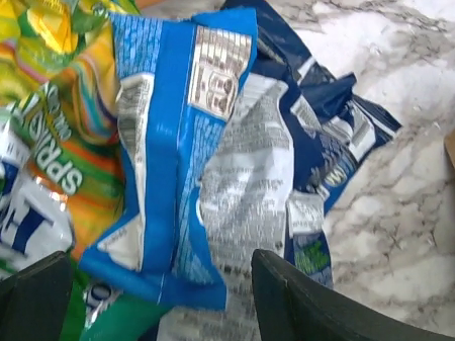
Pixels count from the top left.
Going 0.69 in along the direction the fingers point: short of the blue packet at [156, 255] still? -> nope
